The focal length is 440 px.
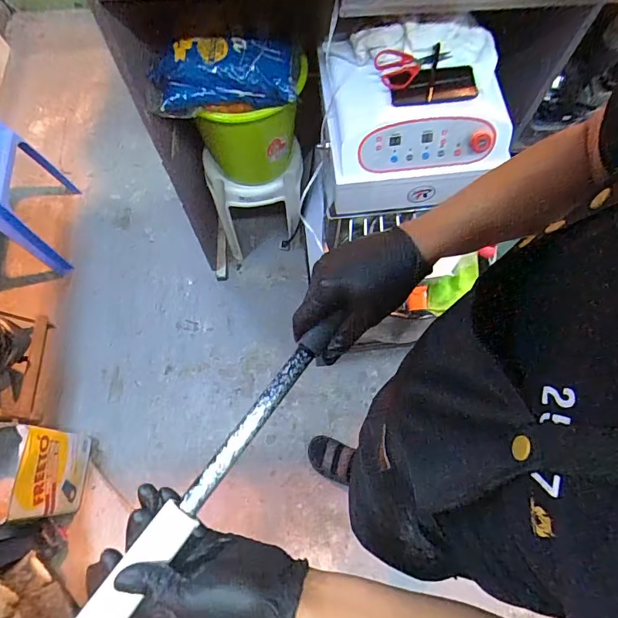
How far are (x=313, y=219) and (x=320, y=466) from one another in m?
0.823

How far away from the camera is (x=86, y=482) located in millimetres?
1413

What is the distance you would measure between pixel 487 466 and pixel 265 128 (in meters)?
1.029

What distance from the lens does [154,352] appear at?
1.630 metres

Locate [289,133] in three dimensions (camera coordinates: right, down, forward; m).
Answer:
(-0.054, -0.479, 1.188)

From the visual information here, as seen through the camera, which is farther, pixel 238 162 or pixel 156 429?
pixel 156 429

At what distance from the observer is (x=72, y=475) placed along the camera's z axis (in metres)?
1.334

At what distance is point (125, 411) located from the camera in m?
1.579

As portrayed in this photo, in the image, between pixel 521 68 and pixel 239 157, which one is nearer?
pixel 521 68

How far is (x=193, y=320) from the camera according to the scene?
65.43 inches

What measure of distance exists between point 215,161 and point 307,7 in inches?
20.10

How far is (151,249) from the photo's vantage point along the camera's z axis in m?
1.780

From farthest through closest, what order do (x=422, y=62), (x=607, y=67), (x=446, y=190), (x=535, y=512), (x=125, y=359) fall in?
(x=125, y=359)
(x=607, y=67)
(x=446, y=190)
(x=422, y=62)
(x=535, y=512)

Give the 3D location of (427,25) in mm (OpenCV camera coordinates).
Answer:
(222, -531, 817)

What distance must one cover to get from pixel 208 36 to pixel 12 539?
4.276ft

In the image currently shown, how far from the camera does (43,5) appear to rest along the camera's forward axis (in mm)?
2163

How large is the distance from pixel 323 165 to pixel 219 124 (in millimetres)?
290

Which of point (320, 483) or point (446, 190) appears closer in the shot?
point (446, 190)

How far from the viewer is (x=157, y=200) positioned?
1866 millimetres

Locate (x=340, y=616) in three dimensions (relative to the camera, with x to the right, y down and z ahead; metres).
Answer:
(0.024, 0.236, 0.334)

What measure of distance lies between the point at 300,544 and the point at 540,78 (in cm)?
144.0

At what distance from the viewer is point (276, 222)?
66.70 inches

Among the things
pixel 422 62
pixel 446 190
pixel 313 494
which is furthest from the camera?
pixel 313 494
